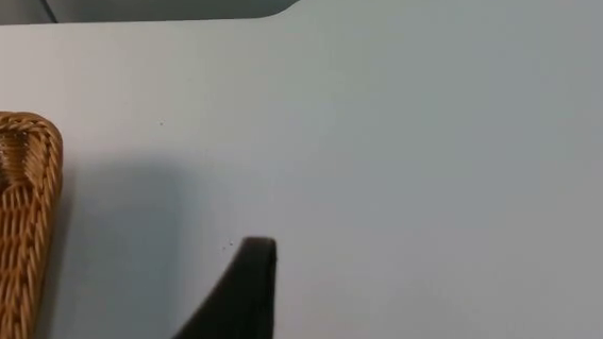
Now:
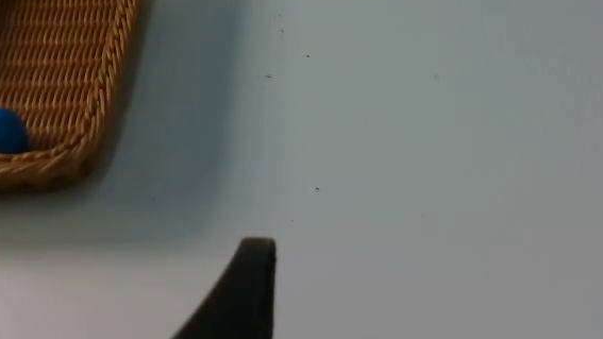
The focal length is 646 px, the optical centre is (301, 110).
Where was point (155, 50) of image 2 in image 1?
[71, 311]
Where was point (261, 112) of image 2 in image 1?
out of view
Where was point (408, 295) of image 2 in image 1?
out of view
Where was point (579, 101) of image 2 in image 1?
out of view
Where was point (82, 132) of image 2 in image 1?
out of view
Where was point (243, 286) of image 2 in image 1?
on the gripper
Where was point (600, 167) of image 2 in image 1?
out of view
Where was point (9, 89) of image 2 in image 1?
out of view
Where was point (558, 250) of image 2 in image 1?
out of view
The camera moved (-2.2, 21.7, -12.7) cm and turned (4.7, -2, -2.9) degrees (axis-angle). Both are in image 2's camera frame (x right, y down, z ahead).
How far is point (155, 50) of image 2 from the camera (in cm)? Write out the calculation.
In image 1: (71, 311)
Lens distortion: small
Corrected for the turn = (71, 311) rotated by (-4.7, 2, 2.9) degrees = (79, 356)
Shift in y = 356 − 50 = 306 px
Pixels from centre = 356 − 110 = 246 px
Depth = (focal length × move down − pixels from centre × move ahead) ÷ shift = (646 × 21.7 − 246 × (-12.7)) ÷ 306 = (14018.2 − (-3124.2)) ÷ 306 = 17142.4 ÷ 306 = 56.0 cm
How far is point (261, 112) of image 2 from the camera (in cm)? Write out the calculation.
In image 1: out of view, so can't triangulate
Depth by eye ≈ 50.4 cm
